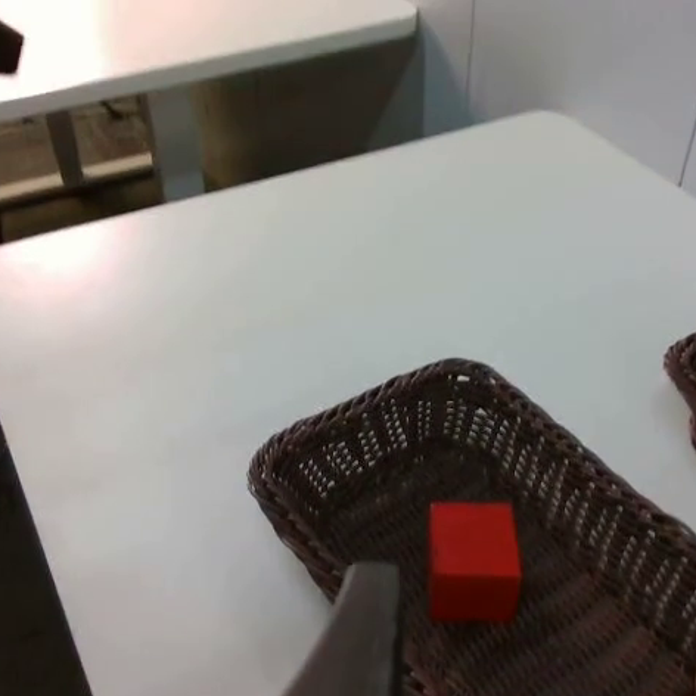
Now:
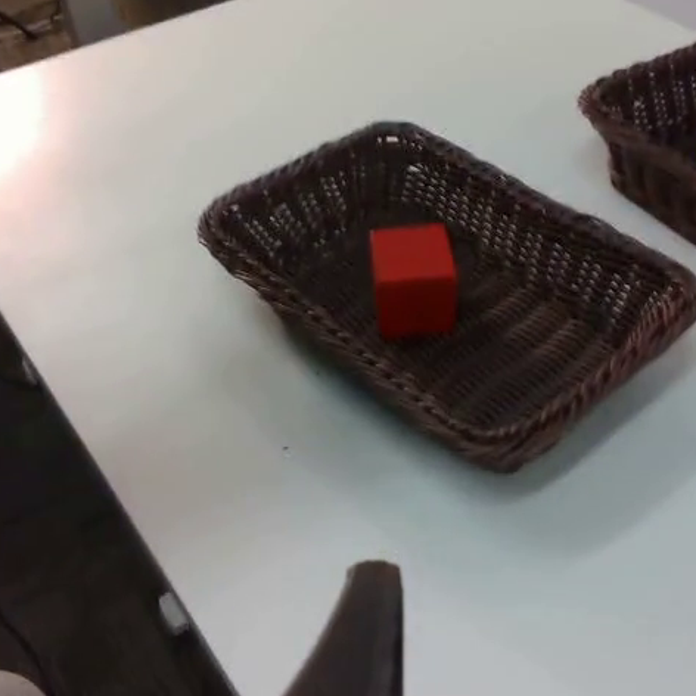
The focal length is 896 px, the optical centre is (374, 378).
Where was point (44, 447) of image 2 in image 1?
hidden
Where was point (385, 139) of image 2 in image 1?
[456, 377]
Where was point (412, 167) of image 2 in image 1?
[481, 410]
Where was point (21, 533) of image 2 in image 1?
[33, 644]
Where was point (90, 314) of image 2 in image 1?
[125, 542]
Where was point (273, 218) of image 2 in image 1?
[329, 458]
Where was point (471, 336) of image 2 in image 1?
[528, 631]
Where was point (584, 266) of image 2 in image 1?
[661, 571]
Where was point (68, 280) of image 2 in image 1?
[108, 495]
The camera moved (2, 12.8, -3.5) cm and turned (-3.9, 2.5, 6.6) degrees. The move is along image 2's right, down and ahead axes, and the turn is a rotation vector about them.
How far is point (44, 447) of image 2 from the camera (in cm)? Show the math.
Match in image 1: hidden, so can't triangulate
Estimated depth ≈ 155.3 cm
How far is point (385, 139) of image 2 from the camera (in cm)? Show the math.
Match in image 1: (456, 377)
Lens distortion: small
Corrected for the turn = (456, 377) rotated by (3.9, -2.5, -6.6) degrees = (413, 309)
Parallax in y = 309 - 139 = 170 px
Pixels from centre = 309 - 378 = -69 px
Depth = (focal length · move down - pixels from centre · move ahead) / parallax = (896 · 12.8 - (-69) · (-3.5)) / 170 = (11468.8 - 241.5) / 170 = 11227.3 / 170 = 66.0 cm
